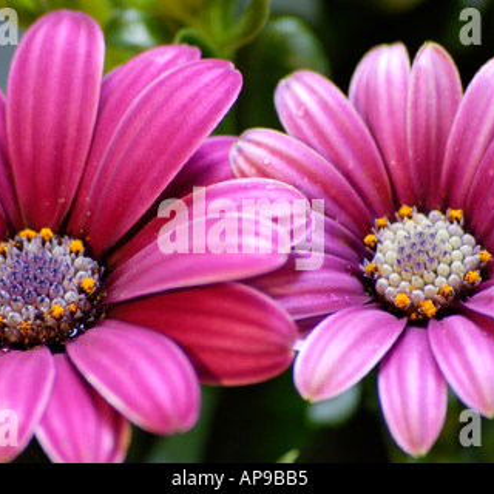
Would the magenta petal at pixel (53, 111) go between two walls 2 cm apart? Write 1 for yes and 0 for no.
1
